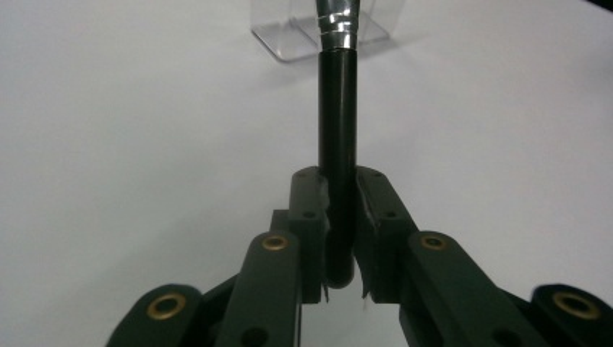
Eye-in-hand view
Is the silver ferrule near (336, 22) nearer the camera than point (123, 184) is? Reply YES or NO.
YES.
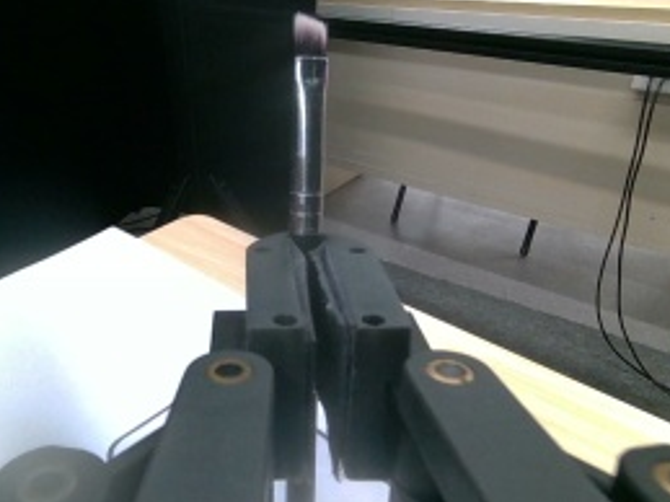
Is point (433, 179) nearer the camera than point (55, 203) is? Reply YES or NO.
NO.
